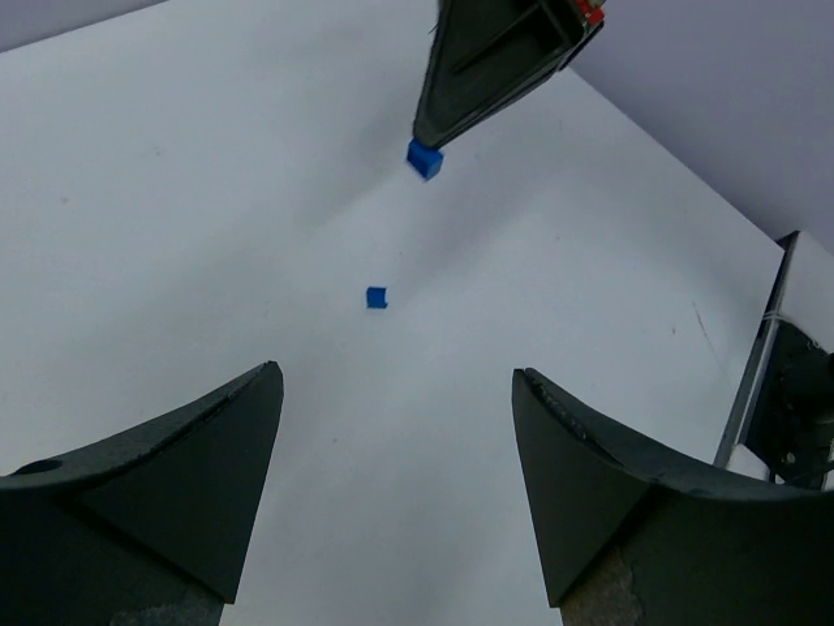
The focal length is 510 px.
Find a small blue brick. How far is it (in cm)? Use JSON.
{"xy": [426, 159], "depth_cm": 24.4}
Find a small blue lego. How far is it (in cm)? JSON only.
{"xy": [374, 294], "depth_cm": 42.7}
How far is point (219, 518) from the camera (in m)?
0.106
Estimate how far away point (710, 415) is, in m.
0.502
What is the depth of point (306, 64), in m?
0.527
